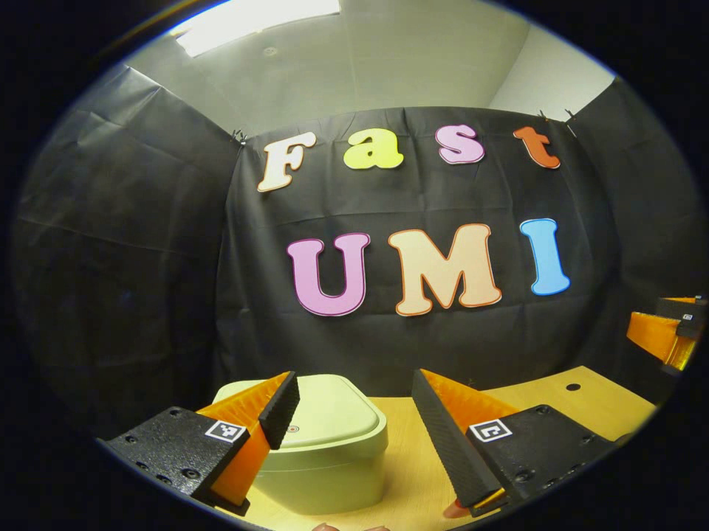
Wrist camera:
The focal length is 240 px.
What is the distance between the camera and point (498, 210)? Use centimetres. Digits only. 65.4
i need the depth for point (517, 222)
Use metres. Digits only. 0.626
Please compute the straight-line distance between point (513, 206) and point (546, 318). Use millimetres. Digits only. 435
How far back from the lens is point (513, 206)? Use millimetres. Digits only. 635
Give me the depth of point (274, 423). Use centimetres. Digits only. 8.5
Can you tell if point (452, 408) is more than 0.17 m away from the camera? no
